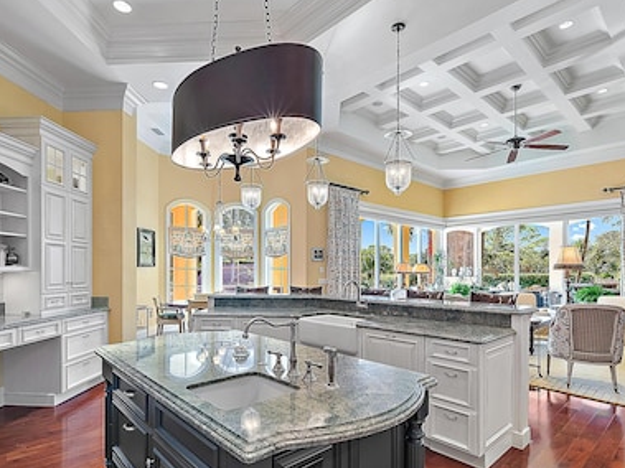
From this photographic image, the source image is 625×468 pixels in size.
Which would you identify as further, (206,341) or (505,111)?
(505,111)

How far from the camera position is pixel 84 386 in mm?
4303

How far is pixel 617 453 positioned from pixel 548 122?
283 inches

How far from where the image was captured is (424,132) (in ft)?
29.0

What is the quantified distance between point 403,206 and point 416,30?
19.6 ft

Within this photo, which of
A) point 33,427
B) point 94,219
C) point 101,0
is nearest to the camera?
point 33,427

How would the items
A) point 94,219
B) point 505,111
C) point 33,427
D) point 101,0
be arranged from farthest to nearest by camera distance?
point 505,111, point 94,219, point 101,0, point 33,427

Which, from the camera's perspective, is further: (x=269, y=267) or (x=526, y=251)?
(x=526, y=251)

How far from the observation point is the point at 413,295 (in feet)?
16.5

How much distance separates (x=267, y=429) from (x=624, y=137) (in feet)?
31.7

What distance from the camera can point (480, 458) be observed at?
2.68m

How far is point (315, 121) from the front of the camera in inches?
69.0

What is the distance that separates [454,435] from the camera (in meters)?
2.81

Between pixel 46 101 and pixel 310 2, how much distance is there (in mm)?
3193

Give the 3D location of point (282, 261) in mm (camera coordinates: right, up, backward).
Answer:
(-575, -561, -7837)

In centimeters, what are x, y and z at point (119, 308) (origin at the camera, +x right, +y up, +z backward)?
(-233, -92, -482)

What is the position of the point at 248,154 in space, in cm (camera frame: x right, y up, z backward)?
(-37, 44, -239)

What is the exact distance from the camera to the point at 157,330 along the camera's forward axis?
6.78m

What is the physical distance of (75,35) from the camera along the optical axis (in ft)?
13.2

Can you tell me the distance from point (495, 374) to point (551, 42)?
4.66 m

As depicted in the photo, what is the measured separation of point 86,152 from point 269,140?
363 centimetres

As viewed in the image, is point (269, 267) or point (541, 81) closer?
point (541, 81)

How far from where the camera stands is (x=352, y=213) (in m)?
8.22
